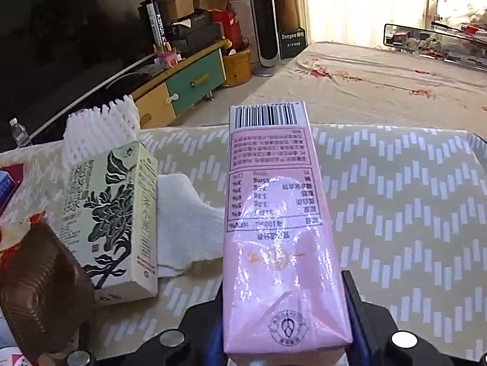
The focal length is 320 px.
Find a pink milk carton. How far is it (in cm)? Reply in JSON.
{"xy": [277, 236], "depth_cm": 10.6}
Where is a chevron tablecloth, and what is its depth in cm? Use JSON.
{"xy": [418, 226], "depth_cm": 20.2}
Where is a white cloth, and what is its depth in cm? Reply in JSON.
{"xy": [192, 221], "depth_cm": 20.6}
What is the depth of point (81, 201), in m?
0.197
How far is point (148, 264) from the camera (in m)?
0.183
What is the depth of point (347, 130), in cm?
25.9
